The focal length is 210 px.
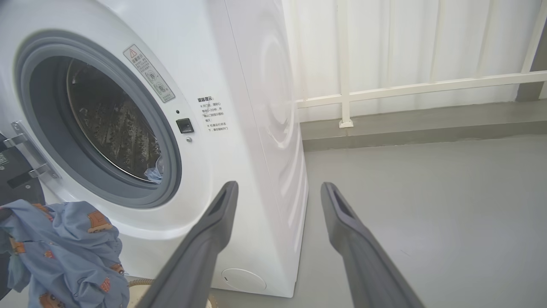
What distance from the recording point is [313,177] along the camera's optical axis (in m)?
0.91

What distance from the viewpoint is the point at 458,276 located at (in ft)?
1.51

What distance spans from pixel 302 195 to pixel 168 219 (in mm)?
392

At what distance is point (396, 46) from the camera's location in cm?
91.8

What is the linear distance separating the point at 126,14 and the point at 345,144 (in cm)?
95.7

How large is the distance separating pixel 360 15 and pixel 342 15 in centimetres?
8.5

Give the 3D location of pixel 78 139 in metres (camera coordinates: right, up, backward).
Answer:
(-0.457, 0.079, -0.483)

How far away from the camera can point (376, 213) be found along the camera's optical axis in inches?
26.20

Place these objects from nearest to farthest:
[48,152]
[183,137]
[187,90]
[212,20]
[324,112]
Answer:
[212,20] → [187,90] → [183,137] → [48,152] → [324,112]

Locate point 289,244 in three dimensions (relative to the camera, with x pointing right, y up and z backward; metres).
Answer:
(0.034, -0.160, -0.472)

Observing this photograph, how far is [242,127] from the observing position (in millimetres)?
265

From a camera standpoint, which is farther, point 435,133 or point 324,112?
point 324,112

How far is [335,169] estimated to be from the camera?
909 millimetres

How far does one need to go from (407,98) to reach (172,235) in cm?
120.4

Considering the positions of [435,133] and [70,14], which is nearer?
[70,14]

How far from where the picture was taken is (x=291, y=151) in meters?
0.53

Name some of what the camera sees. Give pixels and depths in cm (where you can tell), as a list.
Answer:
- white railing [385, 87]: 100.8 cm
- metal hinge [26, 145]

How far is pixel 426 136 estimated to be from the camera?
0.93m
